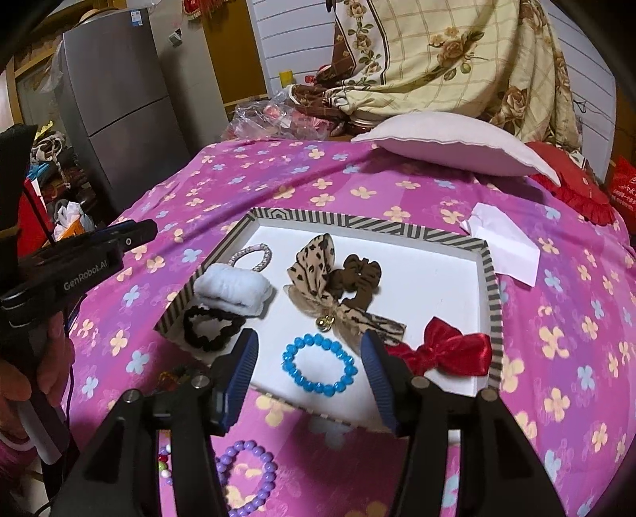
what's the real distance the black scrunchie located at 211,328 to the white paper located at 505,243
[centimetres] approx. 38.6 centimetres
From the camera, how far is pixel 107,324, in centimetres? approx. 28.7 centimetres
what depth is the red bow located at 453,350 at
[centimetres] approx. 16.9 centimetres
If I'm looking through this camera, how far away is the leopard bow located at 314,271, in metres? approx. 0.236 metres
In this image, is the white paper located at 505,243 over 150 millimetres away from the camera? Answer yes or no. yes
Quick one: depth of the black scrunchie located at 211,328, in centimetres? approx. 25.3 centimetres
